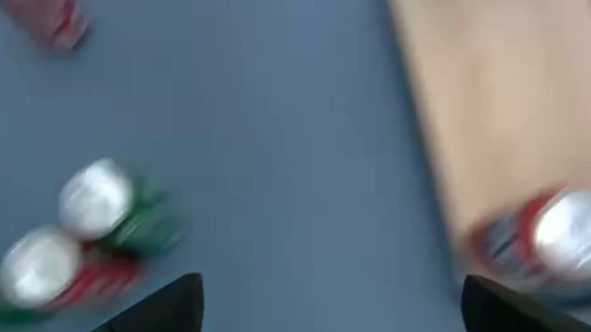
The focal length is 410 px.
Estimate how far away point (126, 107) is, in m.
0.457
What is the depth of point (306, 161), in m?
0.442
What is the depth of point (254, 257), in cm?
42.6
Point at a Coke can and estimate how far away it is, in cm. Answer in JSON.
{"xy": [563, 238], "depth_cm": 25.7}
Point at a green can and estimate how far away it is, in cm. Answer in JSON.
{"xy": [118, 214], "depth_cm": 30.9}
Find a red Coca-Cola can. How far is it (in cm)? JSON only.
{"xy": [58, 273], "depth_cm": 30.6}
